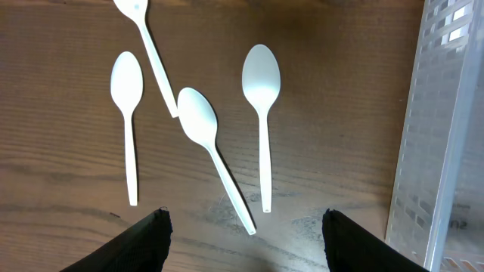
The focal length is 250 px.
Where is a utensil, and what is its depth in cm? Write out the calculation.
Location: (261, 75)
Edges: (261, 44), (261, 194)
Apparent size = 194 - 44 = 150 px
Physical size ≈ 15.1 cm
Depth = focal length * physical size / apparent size = 250 * 15.1 / 150 = 25.2 cm
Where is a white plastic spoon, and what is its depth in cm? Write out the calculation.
Location: (126, 75)
Edges: (126, 51), (126, 180)
Apparent size = 180 - 51 = 129 px
Physical size ≈ 14.2 cm
Depth = focal length * physical size / apparent size = 250 * 14.2 / 129 = 27.5 cm
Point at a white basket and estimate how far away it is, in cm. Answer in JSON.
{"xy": [435, 220], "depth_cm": 15.3}
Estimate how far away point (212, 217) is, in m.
0.27
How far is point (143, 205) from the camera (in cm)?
27.8
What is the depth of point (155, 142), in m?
0.27
